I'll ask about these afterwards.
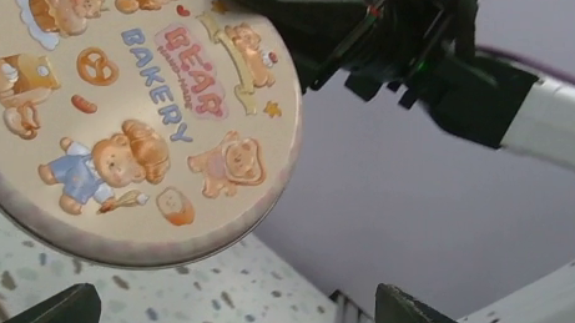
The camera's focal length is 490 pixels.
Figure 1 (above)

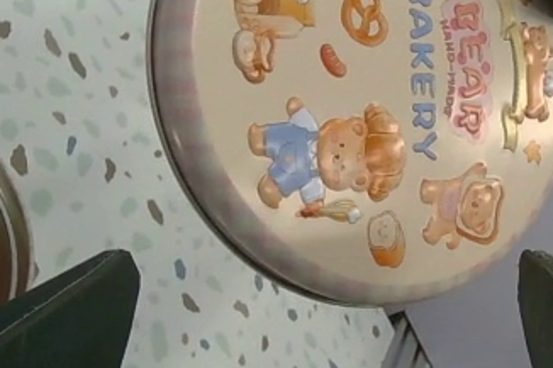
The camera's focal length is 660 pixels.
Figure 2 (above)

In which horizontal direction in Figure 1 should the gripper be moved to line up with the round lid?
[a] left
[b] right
[a]
